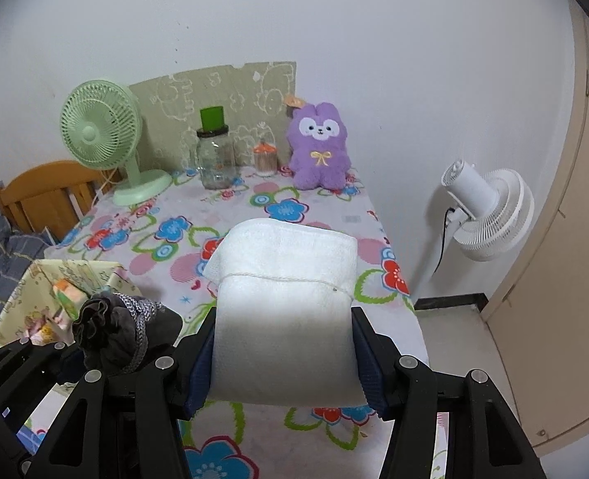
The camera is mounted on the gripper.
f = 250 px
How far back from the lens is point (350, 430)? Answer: Its depth is about 18.8 centimeters.
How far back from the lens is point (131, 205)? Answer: Its depth is about 51.2 centimeters.
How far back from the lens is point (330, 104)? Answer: Its depth is about 55.1 centimeters.
